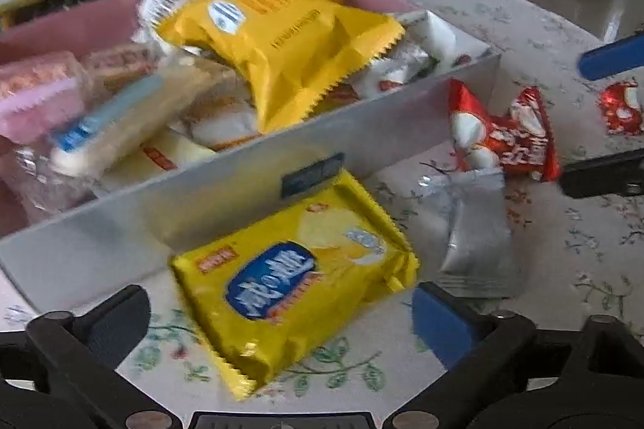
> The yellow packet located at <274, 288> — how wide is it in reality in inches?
Approx. 1.9 in.
